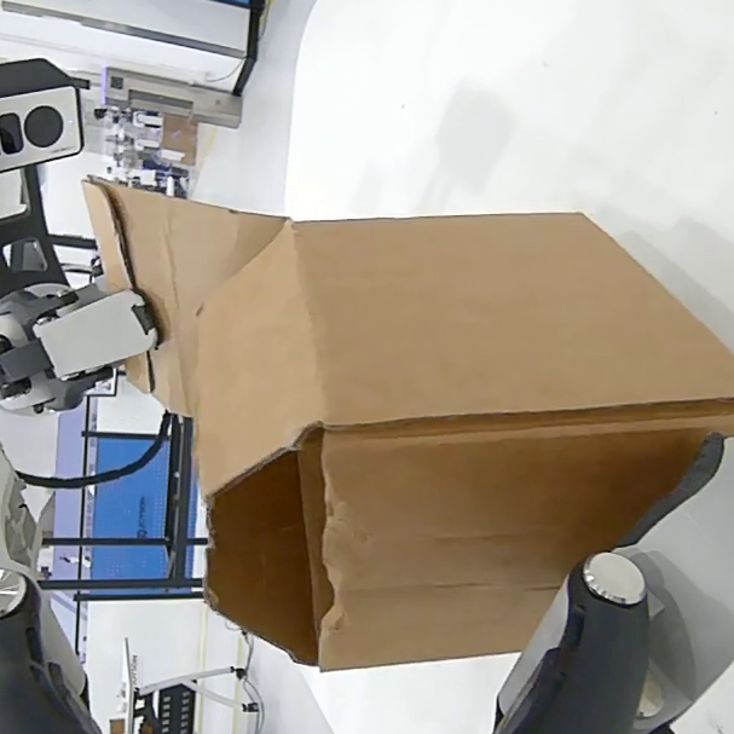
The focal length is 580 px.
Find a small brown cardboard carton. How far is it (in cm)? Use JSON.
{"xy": [428, 415], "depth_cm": 10.2}
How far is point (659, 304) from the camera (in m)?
0.121
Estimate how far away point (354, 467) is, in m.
0.104
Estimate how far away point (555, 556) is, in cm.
11.8
